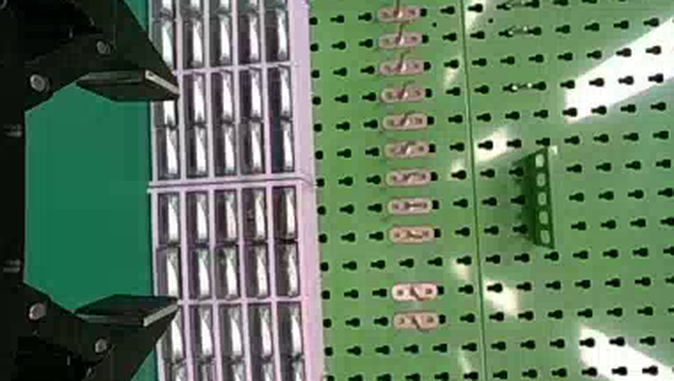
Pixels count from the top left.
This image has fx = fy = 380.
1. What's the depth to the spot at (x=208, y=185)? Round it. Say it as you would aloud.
Fifty-five centimetres
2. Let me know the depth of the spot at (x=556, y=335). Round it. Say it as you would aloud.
Sixty-four centimetres
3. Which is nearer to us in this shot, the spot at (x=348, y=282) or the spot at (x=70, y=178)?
The spot at (x=70, y=178)
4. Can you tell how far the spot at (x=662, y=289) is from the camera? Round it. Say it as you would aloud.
Sixty-two centimetres
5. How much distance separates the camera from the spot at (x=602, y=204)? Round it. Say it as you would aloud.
Sixty-four centimetres
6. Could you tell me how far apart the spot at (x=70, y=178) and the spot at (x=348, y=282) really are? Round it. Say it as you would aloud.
Forty-four centimetres
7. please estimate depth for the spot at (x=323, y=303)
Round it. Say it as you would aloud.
Sixty-seven centimetres
